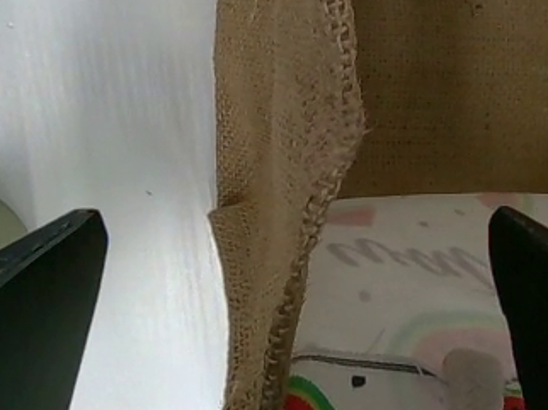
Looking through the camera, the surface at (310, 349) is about 15 centimeters away.
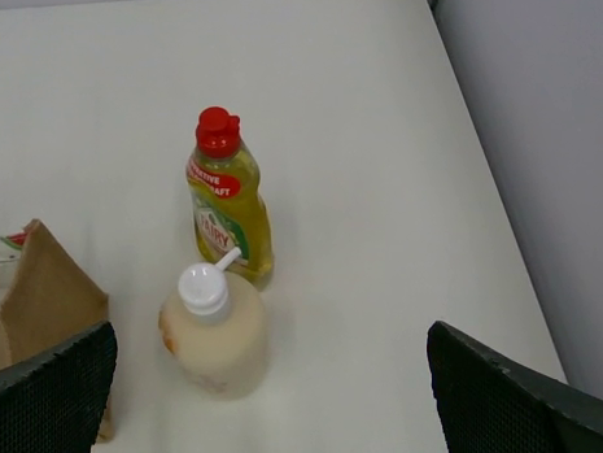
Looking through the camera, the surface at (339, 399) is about 44 centimeters away.
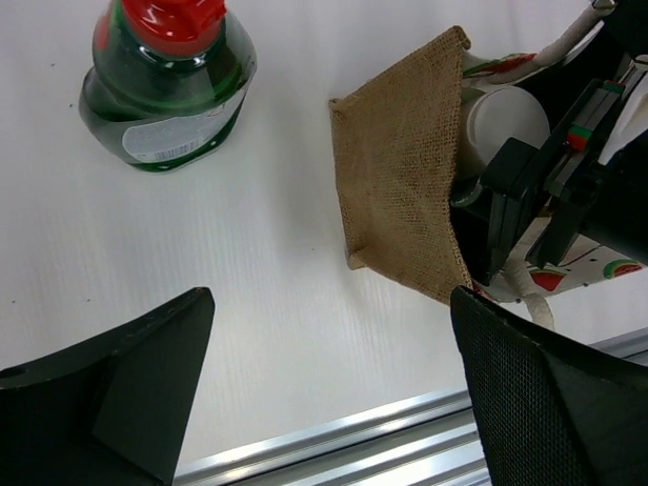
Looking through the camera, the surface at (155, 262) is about 30 centimeters away.
